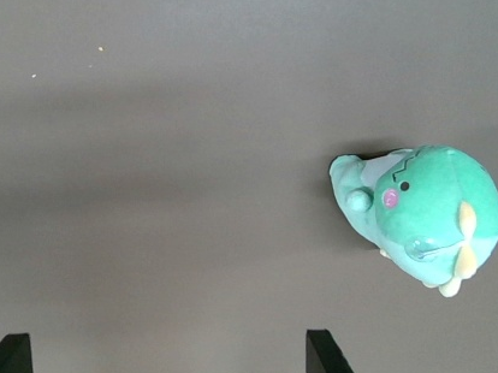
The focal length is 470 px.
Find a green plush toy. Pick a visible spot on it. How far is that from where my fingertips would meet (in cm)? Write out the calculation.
Where the fingertips would meet: at (169, 339), depth ≈ 16.4 cm
Green plush toy: at (426, 203), depth ≈ 38.5 cm
Forward = object depth - fingertip depth = 38.5 - 16.4 = 22.1 cm
Right of the fingertips ≈ 19.9 cm
Down from the fingertips ≈ -3.2 cm
Straight-line distance = sqrt(forward^2 + right^2 + down^2) = sqrt(22.1^2 + 19.9^2 + (-3.2)^2) = 29.9 cm
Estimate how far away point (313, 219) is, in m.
0.567
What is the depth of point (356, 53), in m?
0.511
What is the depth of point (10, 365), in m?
0.136
